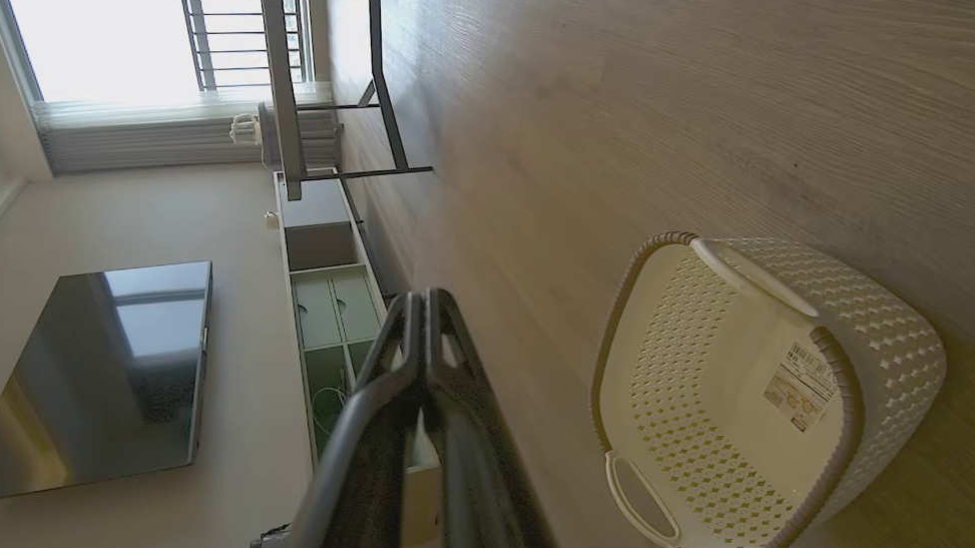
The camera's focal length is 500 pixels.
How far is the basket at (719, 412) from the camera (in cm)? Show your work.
Actual size ≈ 32.2 cm
Opposite edges: (632, 523), (838, 261)
Size in pixels = √((838 - 632)² + (523 - 261)²) = 333 px
Depth = focal length · actual size / size in pixels = 500 · 32.2 / 333 = 48.3 cm
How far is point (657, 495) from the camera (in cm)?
52.3
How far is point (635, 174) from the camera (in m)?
0.707
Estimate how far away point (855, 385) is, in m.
0.304
